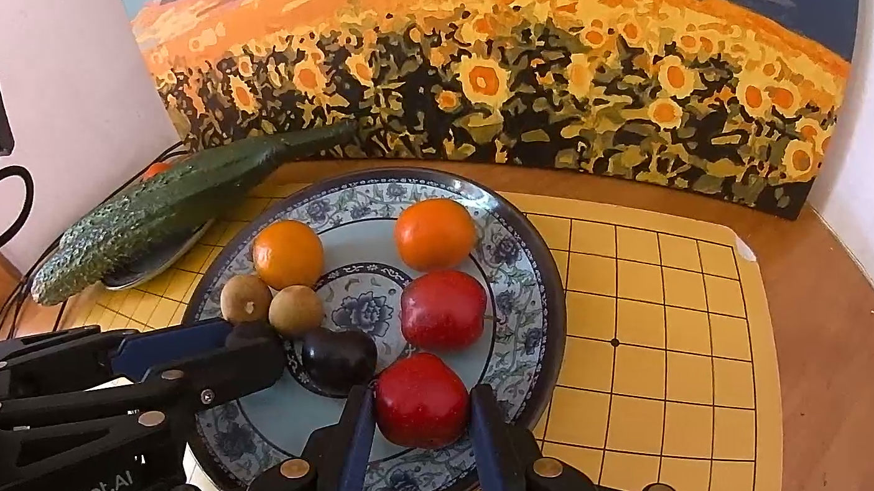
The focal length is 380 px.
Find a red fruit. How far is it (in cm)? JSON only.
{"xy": [421, 400], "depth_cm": 10.9}
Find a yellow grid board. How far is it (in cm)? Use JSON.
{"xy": [666, 389], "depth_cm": 12.7}
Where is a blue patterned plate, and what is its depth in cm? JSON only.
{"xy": [252, 434], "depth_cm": 14.0}
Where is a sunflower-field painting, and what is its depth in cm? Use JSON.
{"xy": [666, 33], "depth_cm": 12.3}
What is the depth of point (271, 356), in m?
0.133
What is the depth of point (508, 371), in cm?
13.6
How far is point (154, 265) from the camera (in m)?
0.209
